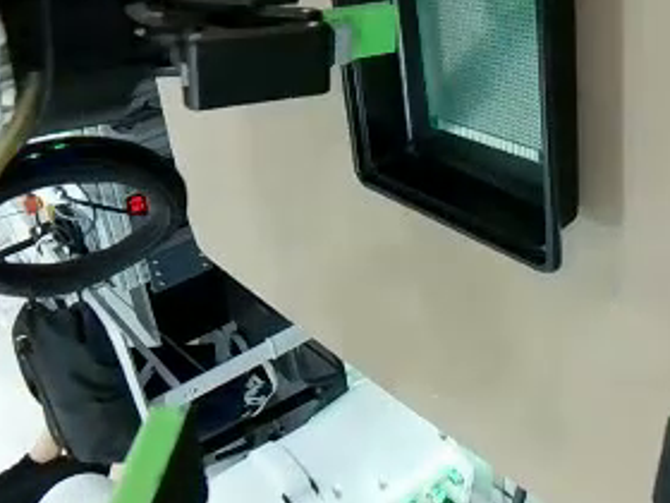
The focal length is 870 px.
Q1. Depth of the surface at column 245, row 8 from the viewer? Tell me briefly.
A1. Depth: 333 mm.

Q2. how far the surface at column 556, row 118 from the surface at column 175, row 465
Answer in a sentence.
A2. It's about 236 mm.

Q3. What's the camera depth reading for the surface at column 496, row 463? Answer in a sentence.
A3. It's roughly 508 mm from the lens.

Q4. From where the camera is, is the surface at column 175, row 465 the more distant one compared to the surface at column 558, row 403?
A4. no

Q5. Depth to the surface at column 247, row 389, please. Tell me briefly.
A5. 2792 mm.

